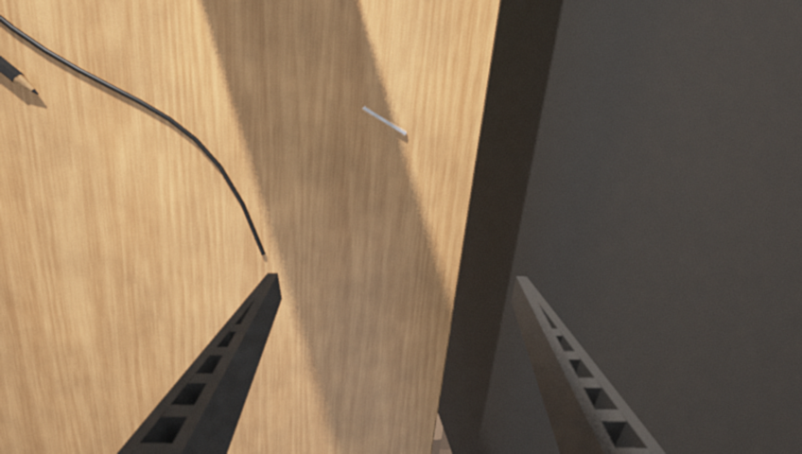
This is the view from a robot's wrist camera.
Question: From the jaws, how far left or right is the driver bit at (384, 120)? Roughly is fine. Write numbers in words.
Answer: Left: eleven millimetres

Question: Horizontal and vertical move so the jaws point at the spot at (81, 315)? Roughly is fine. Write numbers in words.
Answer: Left: two hundred thirty-two millimetres and down: one hundred twelve millimetres

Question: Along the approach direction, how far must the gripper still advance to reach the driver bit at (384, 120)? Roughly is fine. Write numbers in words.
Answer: One hundred seventy-three millimetres

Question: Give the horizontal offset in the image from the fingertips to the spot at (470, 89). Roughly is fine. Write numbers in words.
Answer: Right: fifty-two millimetres

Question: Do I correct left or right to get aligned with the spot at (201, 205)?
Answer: Left

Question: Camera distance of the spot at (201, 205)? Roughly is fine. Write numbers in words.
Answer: Two hundred eighty millimetres

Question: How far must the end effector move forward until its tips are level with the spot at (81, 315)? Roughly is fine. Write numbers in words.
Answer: One hundred ten millimetres

